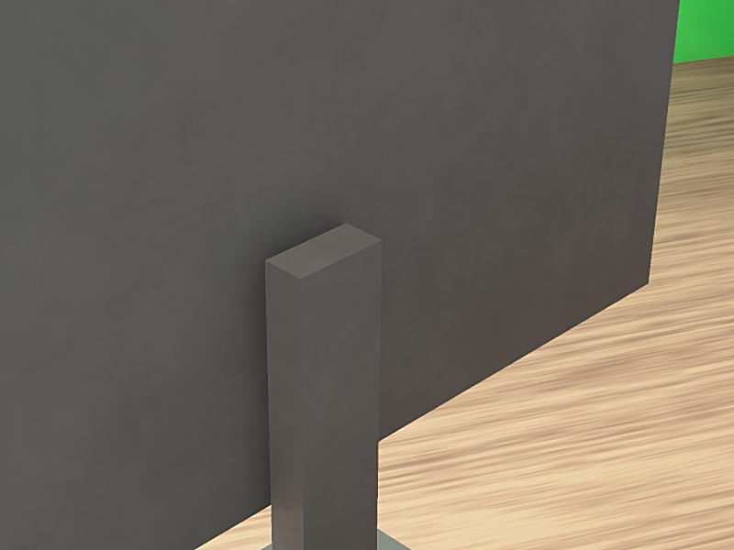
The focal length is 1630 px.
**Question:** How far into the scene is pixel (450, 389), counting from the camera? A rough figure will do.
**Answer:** ~94 cm

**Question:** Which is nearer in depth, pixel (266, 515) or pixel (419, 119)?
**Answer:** pixel (419, 119)

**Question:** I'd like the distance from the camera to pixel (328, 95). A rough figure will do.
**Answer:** ~78 cm

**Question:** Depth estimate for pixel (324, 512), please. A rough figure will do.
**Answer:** ~85 cm

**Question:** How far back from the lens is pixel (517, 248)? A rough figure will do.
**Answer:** ~94 cm

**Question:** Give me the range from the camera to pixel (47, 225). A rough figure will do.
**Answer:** ~68 cm

